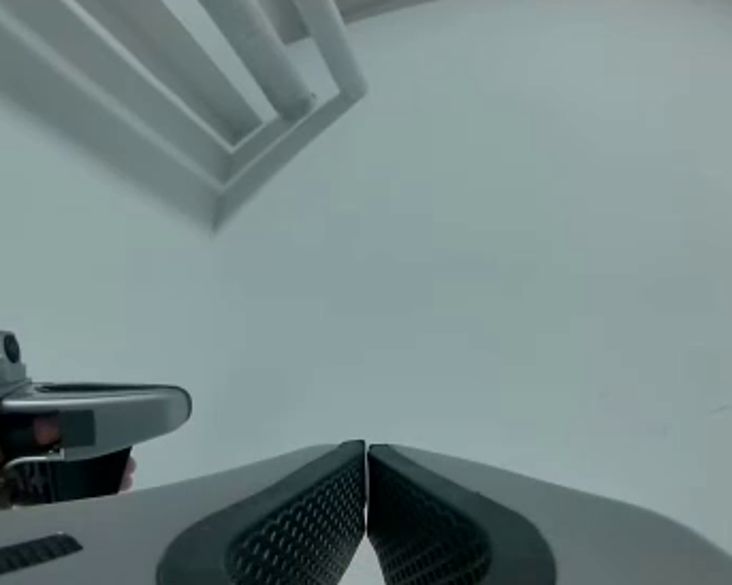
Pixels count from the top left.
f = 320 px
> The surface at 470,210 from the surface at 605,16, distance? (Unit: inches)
38 in
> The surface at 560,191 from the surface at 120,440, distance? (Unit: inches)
33 in
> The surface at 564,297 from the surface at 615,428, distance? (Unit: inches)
11 in
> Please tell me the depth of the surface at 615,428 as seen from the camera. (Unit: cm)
51 cm
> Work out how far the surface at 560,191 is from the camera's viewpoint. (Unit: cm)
66 cm
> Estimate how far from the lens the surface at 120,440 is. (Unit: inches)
5 in
